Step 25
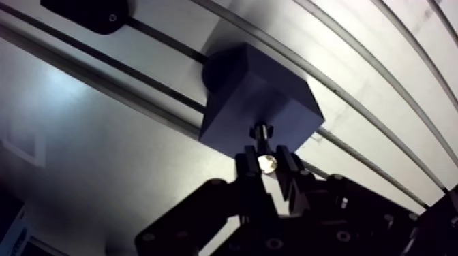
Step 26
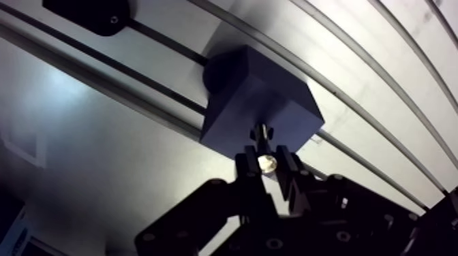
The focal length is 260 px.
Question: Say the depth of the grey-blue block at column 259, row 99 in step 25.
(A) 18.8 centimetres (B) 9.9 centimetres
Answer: (A)

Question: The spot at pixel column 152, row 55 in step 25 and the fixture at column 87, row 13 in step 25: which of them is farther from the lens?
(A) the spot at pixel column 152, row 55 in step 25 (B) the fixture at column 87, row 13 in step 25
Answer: (A)

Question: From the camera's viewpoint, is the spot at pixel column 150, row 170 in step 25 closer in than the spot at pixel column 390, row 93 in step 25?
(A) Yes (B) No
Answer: (B)

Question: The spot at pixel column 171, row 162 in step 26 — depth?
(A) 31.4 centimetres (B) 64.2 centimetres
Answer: (A)

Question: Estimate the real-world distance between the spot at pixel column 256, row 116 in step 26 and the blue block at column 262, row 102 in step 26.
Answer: 1.2 centimetres

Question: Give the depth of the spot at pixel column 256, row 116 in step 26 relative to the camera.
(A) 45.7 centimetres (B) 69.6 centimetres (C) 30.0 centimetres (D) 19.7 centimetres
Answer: (D)

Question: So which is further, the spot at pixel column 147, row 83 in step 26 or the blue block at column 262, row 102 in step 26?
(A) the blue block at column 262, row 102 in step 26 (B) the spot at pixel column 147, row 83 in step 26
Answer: (B)

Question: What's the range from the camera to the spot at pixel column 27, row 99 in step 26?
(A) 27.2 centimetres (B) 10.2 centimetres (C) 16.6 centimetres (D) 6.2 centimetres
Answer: (A)

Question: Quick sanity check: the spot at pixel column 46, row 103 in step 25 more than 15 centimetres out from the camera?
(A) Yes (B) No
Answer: (A)

